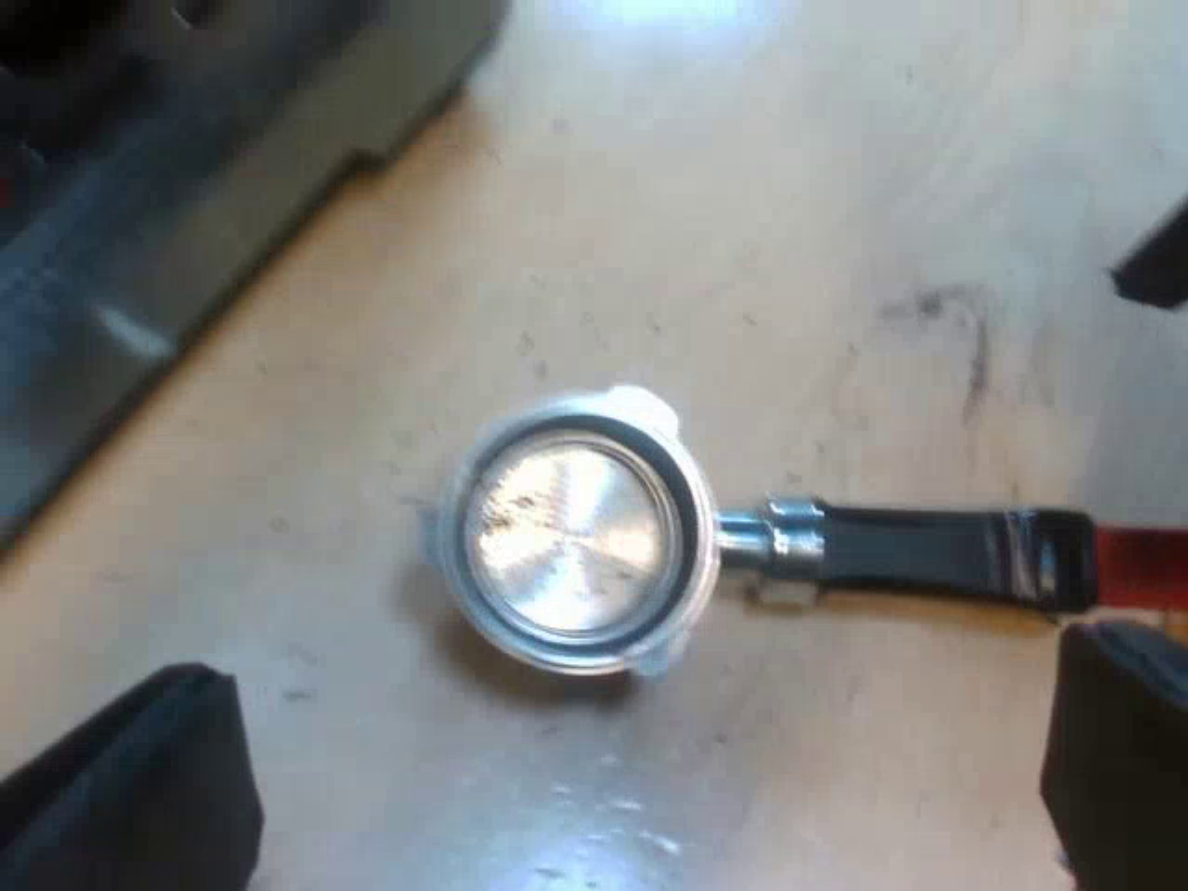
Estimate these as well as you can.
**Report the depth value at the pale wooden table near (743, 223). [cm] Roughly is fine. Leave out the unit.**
34

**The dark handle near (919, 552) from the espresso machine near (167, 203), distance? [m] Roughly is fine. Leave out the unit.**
0.19

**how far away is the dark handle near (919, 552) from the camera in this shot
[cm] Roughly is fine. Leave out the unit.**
27

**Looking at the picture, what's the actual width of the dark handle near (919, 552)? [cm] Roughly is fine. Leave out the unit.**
2

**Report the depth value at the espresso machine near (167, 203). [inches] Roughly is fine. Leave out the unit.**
10

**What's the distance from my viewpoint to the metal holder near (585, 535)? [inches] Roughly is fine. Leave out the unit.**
10

